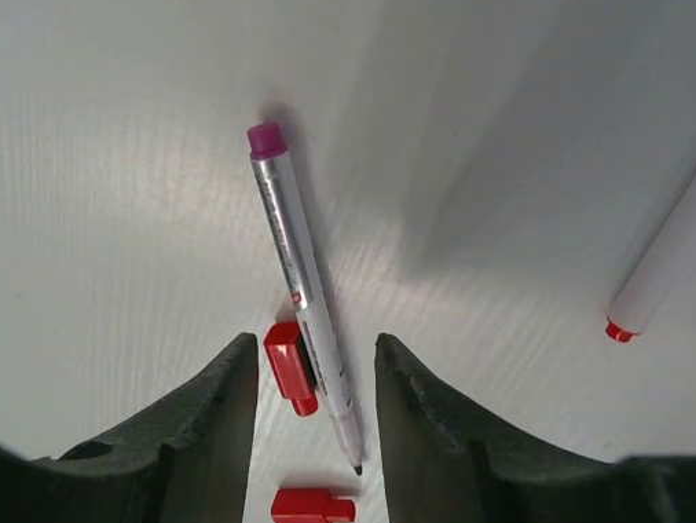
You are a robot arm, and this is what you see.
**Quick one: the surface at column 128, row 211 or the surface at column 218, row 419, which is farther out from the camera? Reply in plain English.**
That's the surface at column 128, row 211.

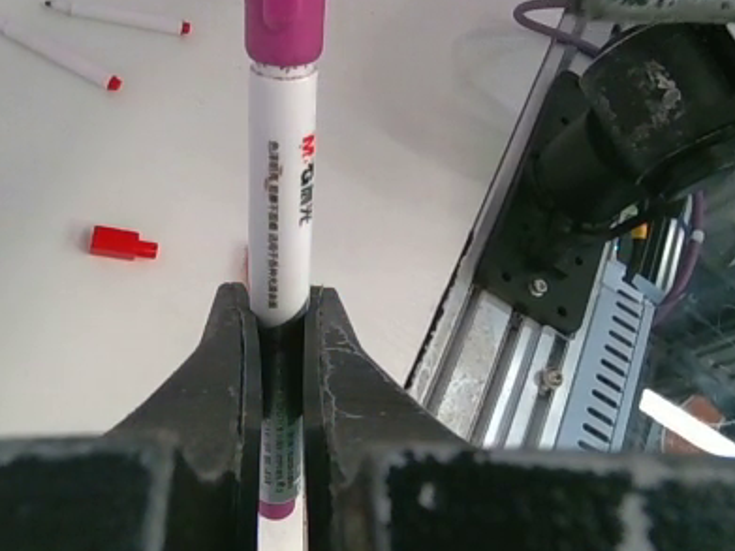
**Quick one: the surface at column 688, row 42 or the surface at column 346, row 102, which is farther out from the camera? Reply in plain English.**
That's the surface at column 346, row 102.

